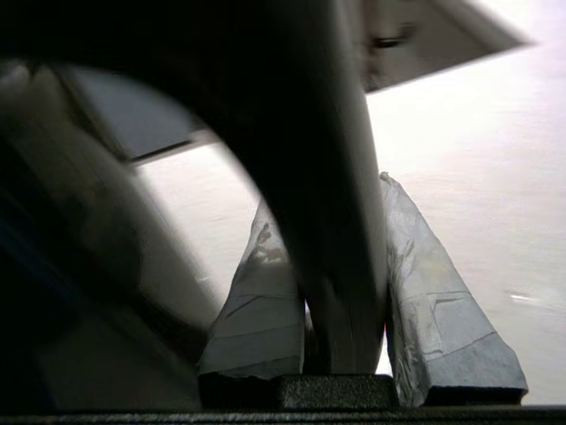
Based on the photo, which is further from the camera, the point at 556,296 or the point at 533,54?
the point at 533,54

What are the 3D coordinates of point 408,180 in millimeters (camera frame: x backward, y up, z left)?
(-371, 31, -125)

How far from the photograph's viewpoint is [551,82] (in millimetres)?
408

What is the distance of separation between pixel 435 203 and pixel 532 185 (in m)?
0.090

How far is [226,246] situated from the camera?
372 millimetres

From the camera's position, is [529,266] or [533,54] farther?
[533,54]

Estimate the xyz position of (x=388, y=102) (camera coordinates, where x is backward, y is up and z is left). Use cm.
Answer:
(-44.5, 13.1, -12.6)

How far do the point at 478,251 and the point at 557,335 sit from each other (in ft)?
0.270

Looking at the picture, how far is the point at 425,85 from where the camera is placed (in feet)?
1.471

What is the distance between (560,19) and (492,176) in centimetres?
29.9

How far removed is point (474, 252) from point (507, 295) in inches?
1.68

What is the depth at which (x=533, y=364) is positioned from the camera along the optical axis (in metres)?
0.251

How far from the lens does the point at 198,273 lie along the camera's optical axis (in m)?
0.361

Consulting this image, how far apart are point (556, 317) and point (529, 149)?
174mm

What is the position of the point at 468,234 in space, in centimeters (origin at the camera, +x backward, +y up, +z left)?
(-32.1, -1.9, -16.2)

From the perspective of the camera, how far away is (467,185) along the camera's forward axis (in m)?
0.352

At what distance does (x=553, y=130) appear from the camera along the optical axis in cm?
36.8

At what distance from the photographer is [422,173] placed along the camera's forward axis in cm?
37.2

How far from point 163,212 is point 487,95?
0.385 meters

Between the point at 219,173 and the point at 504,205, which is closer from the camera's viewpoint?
the point at 504,205

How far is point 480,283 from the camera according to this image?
294mm
